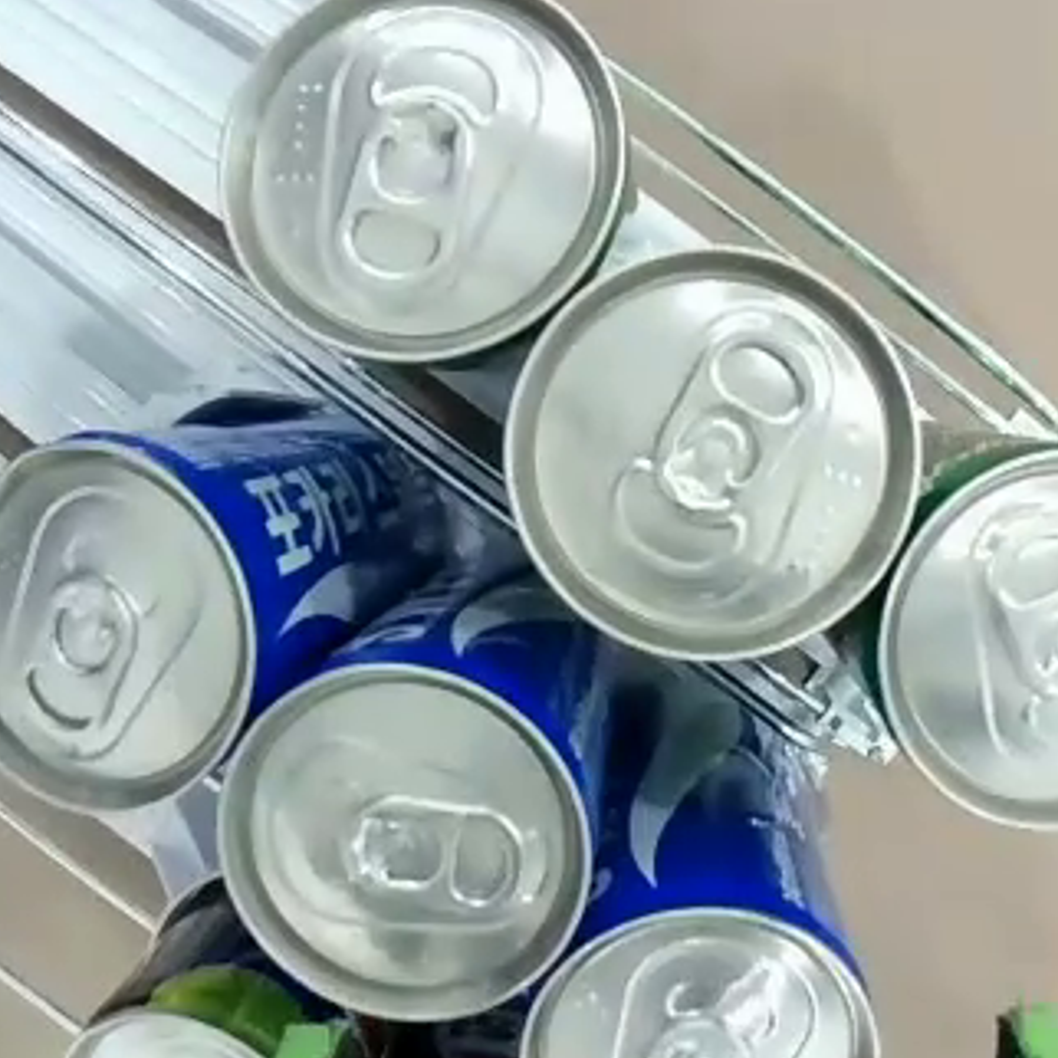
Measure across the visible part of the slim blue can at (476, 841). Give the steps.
Actual span ≈ 5.0 cm
Opposite edges: (326, 667), (566, 945)
Span in the image = √((566 - 326)² + (945 - 667)²) = 367 px
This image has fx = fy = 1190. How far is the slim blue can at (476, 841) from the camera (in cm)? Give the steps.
Depth = focal length × actual span / span in the image = 1190 × 5.0 / 367 = 16.2 cm
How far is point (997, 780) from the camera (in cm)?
15.6
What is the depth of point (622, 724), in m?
0.209
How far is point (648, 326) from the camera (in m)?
0.142
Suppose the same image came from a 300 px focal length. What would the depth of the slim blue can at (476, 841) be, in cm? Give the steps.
Depth = focal length × actual span / span in the image = 300 × 5.0 / 367 = 4.1 cm
